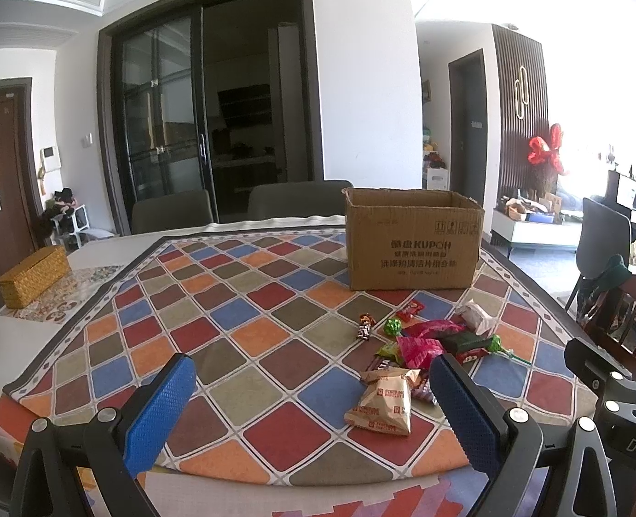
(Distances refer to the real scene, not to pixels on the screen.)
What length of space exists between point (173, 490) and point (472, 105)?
3.851 meters

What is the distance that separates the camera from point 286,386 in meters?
0.297

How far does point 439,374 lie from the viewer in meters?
0.094

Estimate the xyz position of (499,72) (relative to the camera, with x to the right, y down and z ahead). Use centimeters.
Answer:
(168.4, -175.4, 180.1)

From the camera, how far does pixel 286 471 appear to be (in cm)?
19.8

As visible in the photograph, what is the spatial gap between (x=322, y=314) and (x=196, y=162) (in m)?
1.642

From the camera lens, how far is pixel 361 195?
1.795 feet

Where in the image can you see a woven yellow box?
(34, 275)

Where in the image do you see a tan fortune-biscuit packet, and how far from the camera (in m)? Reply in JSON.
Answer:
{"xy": [384, 405], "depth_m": 0.235}

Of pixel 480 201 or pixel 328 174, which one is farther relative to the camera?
pixel 480 201

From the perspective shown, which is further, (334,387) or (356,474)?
(334,387)

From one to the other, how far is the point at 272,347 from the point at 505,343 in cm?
33.3

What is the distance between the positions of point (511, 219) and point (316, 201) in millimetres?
2022

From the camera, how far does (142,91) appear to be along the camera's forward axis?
1.424 metres

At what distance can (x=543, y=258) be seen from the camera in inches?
85.14

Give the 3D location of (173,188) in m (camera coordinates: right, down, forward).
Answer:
(-0.992, -0.493, 1.740)

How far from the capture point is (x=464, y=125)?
3.036m

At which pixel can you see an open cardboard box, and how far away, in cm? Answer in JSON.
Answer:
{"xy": [413, 247], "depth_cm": 43.6}

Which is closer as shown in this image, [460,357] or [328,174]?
[460,357]

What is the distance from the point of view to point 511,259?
2163 millimetres
